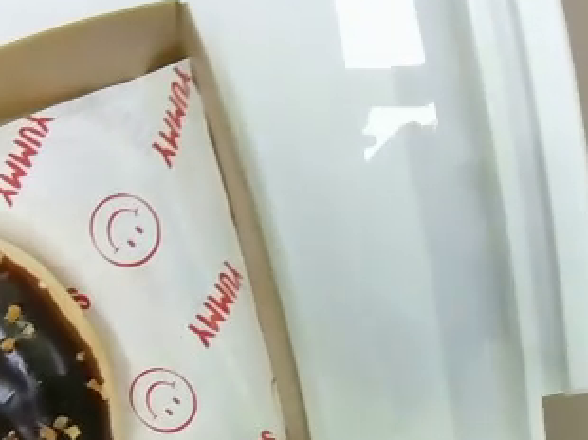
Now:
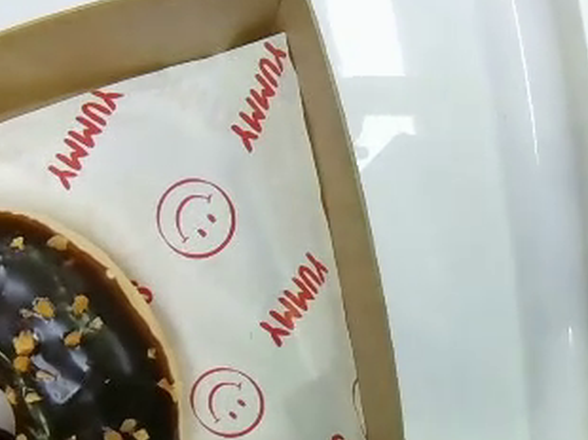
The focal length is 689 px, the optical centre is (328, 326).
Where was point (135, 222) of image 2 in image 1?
[71, 235]
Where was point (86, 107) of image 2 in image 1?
[22, 131]
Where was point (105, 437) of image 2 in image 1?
[40, 432]
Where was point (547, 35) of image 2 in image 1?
[448, 45]
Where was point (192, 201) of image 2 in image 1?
[121, 215]
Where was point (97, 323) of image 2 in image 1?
[29, 330]
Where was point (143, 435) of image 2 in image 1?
[74, 431]
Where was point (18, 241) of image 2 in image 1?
out of view
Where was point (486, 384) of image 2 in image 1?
[403, 381]
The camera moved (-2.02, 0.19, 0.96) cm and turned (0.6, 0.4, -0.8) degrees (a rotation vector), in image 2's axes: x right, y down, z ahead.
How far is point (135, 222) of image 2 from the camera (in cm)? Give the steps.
Match in image 1: (71, 235)
Lens distortion: too large to triangulate
Depth by eye ≈ 14.6 cm
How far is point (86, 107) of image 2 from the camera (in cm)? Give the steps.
Match in image 1: (22, 131)
Lens distortion: too large to triangulate
Depth by eye ≈ 13.7 cm
